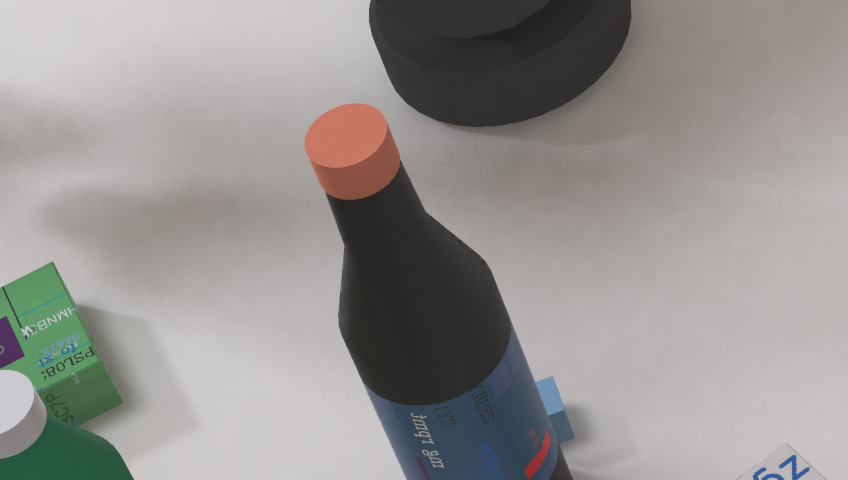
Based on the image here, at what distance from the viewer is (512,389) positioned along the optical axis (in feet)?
4.087

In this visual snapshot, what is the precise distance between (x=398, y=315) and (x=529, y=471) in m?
0.106

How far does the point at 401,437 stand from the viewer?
1.253m

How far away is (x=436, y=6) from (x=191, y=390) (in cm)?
19.4

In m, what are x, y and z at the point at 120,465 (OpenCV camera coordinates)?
(-0.111, 0.083, 1.228)

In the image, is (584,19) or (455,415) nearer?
(455,415)

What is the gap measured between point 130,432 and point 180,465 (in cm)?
3.2

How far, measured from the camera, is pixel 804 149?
1.417m

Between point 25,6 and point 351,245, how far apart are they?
0.467 metres

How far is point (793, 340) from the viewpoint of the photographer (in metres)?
1.352

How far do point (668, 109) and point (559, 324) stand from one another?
0.122 m

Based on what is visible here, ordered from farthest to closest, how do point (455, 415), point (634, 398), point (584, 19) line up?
point (584, 19) > point (634, 398) > point (455, 415)

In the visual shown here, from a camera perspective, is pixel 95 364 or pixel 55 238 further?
pixel 55 238

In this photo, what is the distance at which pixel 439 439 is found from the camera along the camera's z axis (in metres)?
1.244

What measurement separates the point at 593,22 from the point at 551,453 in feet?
0.804

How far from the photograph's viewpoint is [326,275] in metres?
1.444

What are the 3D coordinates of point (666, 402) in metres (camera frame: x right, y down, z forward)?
(0.098, 0.065, 1.349)

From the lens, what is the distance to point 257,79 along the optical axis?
1535 millimetres

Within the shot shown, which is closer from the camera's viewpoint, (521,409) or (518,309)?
(521,409)

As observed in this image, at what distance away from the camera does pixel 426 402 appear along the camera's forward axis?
1.228m

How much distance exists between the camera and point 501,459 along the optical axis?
4.132 feet

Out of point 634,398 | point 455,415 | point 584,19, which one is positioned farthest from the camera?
point 584,19

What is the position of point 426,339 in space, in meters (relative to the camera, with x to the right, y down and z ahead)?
(0.001, 0.036, 1.207)
